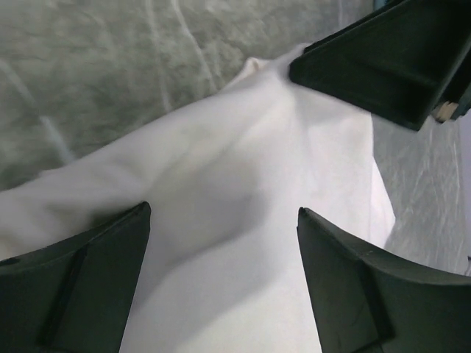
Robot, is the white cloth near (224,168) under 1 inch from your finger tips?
No

